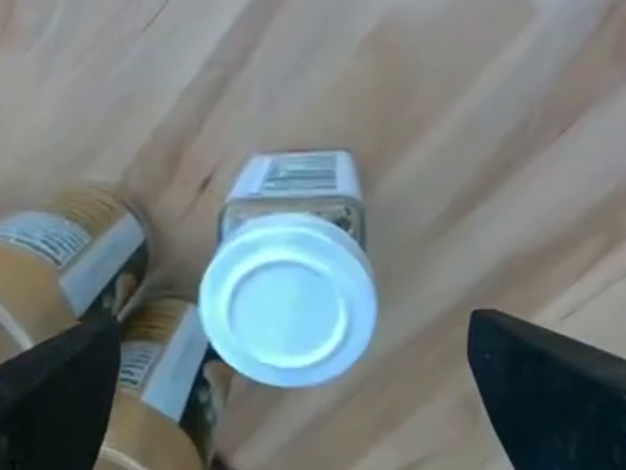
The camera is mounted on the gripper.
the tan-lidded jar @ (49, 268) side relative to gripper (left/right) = left
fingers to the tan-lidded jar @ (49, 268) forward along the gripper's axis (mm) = 64
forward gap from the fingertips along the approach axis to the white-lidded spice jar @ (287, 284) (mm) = 27
